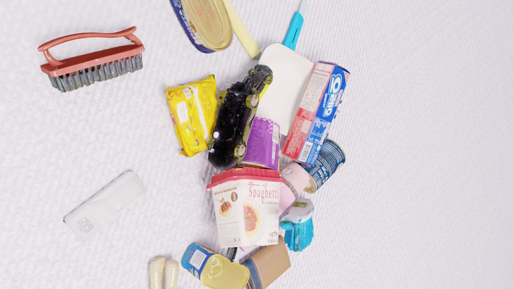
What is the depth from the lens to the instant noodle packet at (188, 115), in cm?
65.0
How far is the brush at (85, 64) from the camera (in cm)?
53.6
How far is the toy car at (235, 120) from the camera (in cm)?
63.6
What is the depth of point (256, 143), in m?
0.646
